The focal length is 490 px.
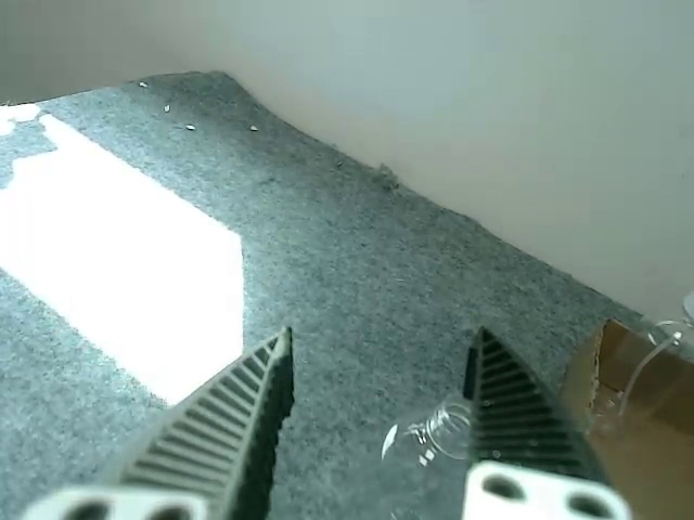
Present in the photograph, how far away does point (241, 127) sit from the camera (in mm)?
538

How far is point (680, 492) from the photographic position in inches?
12.51

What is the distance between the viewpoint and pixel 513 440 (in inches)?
3.41

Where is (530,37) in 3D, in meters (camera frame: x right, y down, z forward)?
(0.157, -0.190, 0.415)

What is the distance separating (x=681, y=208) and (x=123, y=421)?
0.45m

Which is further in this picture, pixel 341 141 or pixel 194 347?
pixel 341 141

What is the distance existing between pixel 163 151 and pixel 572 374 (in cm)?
39.9

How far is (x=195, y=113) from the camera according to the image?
0.53 metres

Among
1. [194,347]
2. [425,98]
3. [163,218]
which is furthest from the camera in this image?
[425,98]

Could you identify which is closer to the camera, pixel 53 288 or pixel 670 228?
pixel 53 288

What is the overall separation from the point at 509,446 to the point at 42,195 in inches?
15.53

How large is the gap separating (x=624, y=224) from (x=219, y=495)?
46.4cm

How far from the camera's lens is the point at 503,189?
19.18 inches

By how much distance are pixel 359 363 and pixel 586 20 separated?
1.059 feet

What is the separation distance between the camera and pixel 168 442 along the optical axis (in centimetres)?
8.7

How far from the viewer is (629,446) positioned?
13.20 inches

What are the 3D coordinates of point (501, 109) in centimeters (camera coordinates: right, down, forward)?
(14.5, -14.1, 45.4)

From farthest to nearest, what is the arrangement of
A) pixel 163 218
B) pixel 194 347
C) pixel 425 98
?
pixel 425 98
pixel 163 218
pixel 194 347

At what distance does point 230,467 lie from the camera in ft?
0.28

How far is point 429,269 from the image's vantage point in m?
0.43

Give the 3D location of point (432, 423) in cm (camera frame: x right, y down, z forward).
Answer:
(5.5, 10.1, 30.9)

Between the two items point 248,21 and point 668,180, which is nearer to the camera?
point 668,180

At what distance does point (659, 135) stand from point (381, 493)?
0.36 metres
